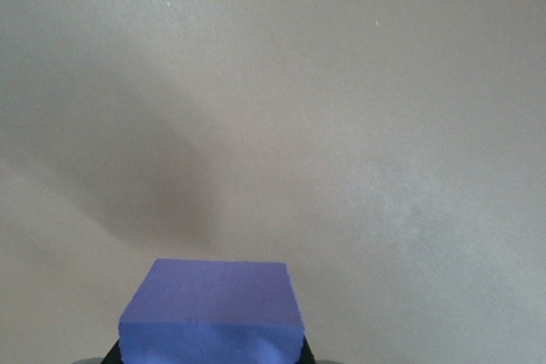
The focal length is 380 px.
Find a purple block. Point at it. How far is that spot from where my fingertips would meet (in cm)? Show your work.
Where the fingertips would meet: at (214, 353), depth ≈ 16.4 cm
Purple block: at (212, 330), depth ≈ 11.9 cm
Ahead = object depth - fingertip depth = 11.9 - 16.4 = -4.5 cm
Right of the fingertips ≈ 0.2 cm
Down from the fingertips ≈ -2.4 cm
Distance = √(ahead² + right² + down²) = √((-4.5)² + 0.2² + (-2.4)²) = 5.1 cm
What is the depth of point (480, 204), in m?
0.256
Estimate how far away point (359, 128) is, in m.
0.243
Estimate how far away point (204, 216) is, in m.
0.265
